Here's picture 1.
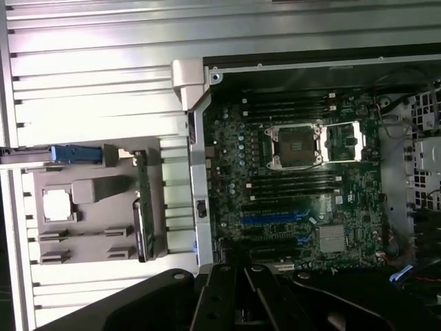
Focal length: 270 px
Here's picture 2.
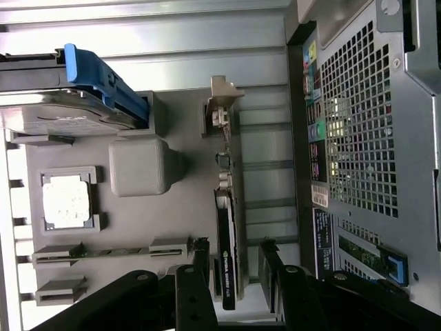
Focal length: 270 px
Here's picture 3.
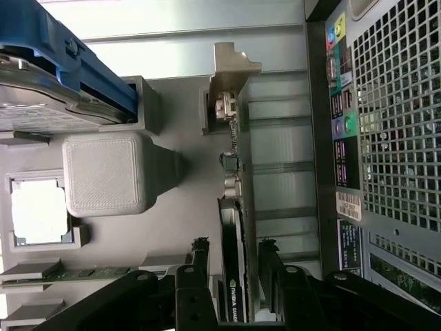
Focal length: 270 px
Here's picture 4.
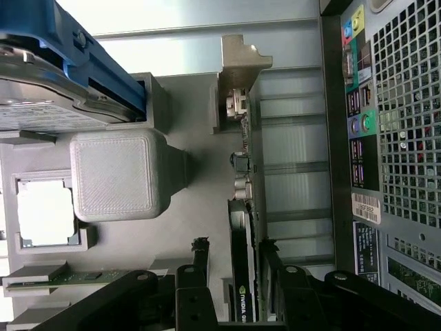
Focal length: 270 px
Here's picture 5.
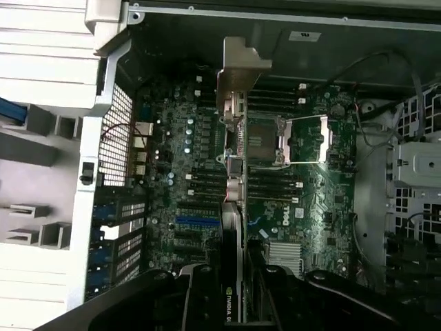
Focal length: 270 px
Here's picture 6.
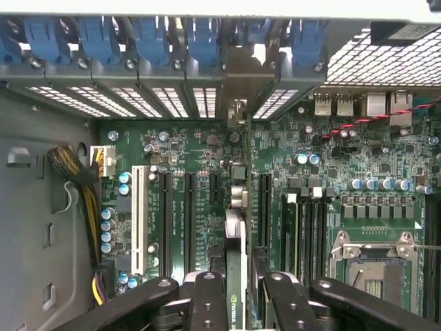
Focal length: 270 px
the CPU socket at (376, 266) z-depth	22.8 centimetres.
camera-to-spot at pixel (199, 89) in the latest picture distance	13.5 centimetres.
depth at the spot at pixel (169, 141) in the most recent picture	22.6 centimetres.
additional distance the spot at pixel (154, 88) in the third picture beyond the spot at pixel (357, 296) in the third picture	14.2 centimetres.
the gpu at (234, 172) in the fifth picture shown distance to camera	15.8 centimetres.
